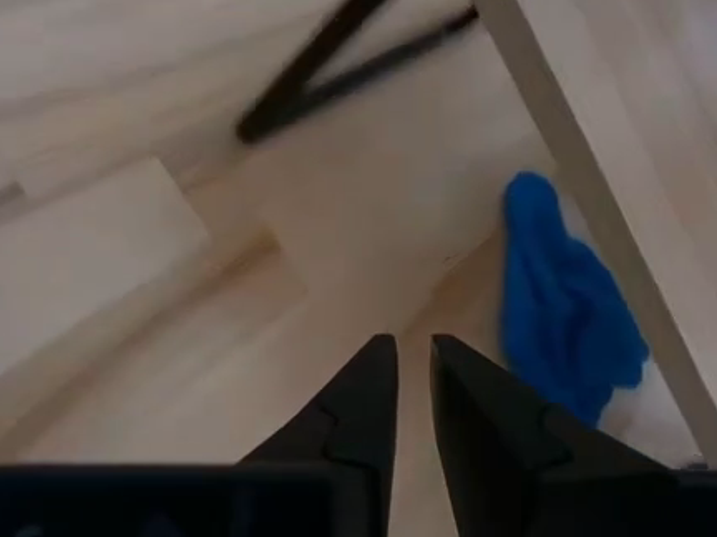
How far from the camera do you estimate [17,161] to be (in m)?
0.193

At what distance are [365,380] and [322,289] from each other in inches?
7.04

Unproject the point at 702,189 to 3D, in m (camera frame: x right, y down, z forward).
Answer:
(0.118, -0.027, 0.181)

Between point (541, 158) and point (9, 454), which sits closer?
point (9, 454)

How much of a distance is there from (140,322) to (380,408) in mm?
161

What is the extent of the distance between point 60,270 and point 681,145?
0.727ft

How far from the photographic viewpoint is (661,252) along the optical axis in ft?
0.512

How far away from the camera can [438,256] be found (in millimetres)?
308

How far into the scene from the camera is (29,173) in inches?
7.67

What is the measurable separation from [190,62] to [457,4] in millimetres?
203

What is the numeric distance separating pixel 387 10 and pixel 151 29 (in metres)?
0.146

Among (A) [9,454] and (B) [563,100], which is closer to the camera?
(B) [563,100]

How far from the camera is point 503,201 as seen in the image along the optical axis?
0.350 m

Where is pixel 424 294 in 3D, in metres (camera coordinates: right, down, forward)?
(0.036, 0.014, 0.296)

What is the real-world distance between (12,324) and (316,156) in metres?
0.150

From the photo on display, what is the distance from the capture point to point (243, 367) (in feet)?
0.750

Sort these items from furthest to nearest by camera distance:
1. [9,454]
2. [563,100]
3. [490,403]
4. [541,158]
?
[541,158] → [9,454] → [563,100] → [490,403]

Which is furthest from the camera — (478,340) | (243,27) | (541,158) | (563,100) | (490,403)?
(541,158)

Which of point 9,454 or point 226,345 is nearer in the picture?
point 9,454

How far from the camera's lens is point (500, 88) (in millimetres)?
370

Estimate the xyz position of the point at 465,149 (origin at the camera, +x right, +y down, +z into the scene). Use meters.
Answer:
(0.067, -0.074, 0.336)

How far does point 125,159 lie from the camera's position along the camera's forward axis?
216 millimetres

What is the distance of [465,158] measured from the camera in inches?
13.18
